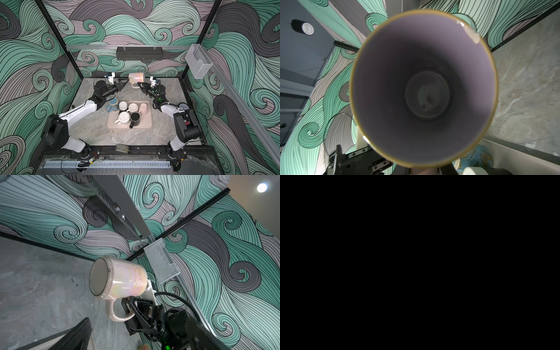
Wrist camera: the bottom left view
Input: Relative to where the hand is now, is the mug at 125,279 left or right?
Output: Left
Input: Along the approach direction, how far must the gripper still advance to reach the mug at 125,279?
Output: About 10.2 centimetres
